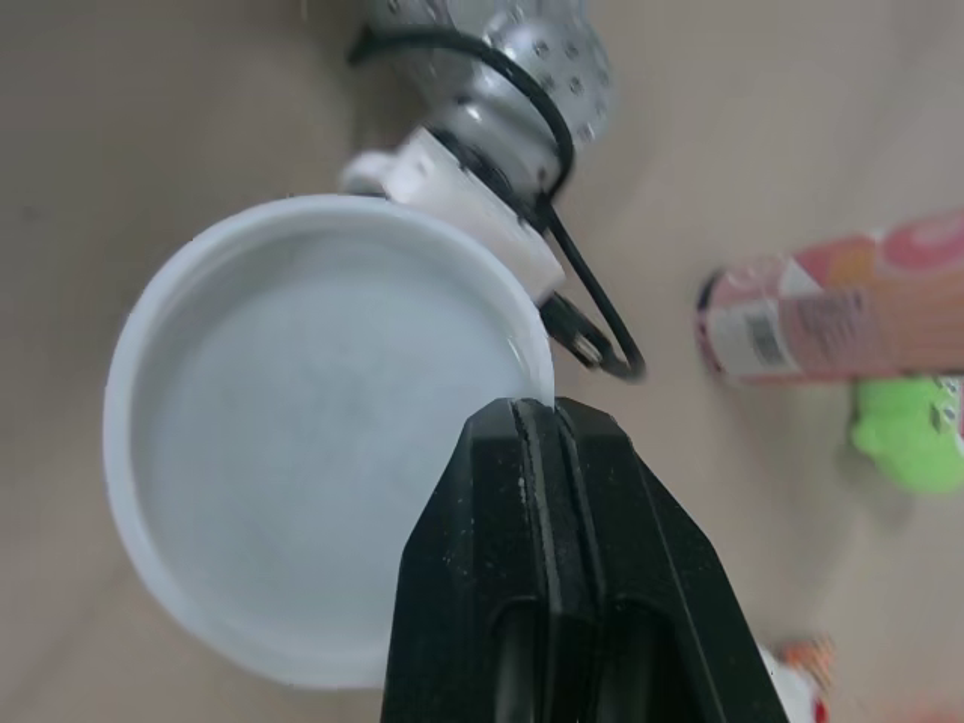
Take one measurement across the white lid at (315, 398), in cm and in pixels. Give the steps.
Physical size ≈ 7.2 cm
Opposite edges: (180, 623), (426, 217)
Apparent size = √((426 − 180)² + (623 − 217)²) = 475 px
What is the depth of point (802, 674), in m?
0.299
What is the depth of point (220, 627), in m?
0.087
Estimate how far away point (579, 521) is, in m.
0.064
